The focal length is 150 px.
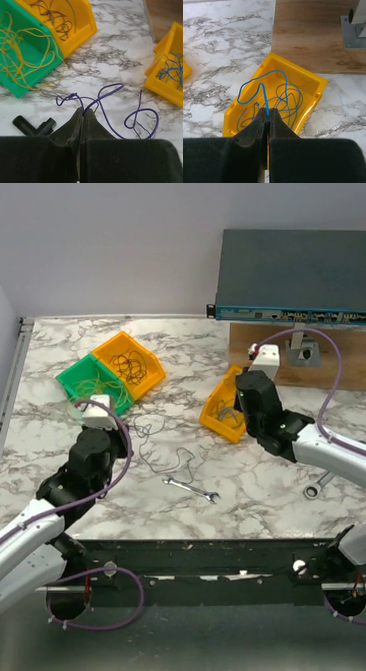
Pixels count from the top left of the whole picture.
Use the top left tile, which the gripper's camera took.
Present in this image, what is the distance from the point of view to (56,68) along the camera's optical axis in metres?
0.331

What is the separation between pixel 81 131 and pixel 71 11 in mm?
345

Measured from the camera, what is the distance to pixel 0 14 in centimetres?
31.5

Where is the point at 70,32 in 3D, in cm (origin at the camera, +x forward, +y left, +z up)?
(37.3, 5.2, 14.7)

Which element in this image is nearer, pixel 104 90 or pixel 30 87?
pixel 30 87

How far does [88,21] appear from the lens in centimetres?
34.8

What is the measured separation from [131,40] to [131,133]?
0.255 m

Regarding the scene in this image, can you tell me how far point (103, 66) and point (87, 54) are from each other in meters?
0.047

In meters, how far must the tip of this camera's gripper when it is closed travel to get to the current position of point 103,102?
0.178

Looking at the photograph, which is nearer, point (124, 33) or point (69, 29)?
point (69, 29)

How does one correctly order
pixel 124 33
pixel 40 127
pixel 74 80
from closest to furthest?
pixel 40 127 < pixel 74 80 < pixel 124 33

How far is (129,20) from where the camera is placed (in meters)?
0.450

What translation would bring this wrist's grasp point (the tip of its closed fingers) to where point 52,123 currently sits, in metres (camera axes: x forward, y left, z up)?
(0.110, 0.061, -0.035)

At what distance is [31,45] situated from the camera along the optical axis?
33.1 cm

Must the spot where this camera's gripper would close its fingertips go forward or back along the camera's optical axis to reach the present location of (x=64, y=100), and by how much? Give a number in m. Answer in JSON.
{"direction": "forward", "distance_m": 0.154}

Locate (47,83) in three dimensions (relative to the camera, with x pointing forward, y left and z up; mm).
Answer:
(312, 91, 17)

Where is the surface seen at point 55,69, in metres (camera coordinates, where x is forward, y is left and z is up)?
(0.329, 0.080, 0.048)

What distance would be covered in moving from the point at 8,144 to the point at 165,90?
1.134ft

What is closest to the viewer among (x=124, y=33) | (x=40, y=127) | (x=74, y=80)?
(x=40, y=127)

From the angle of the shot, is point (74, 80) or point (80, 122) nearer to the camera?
point (80, 122)

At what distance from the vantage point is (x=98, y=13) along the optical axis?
43.3cm

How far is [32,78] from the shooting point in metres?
0.268

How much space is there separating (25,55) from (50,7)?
154 mm

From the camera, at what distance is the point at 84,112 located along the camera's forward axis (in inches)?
5.18

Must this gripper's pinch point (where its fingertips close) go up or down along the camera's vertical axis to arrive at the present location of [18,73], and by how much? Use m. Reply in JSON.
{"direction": "up", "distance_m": 0.051}

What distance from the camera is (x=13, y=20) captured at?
30.3 centimetres

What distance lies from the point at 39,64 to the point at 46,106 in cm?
8.1
